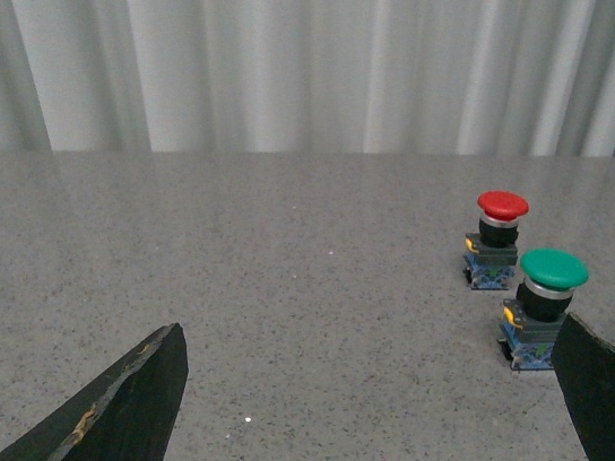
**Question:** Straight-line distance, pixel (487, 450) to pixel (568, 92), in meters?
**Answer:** 0.569

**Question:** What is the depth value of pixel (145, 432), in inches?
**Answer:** 3.2

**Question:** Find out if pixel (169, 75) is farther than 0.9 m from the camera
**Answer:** no

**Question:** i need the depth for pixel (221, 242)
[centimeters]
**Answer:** 44.5

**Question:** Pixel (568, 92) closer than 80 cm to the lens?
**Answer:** yes

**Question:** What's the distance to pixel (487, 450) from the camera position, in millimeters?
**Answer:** 241

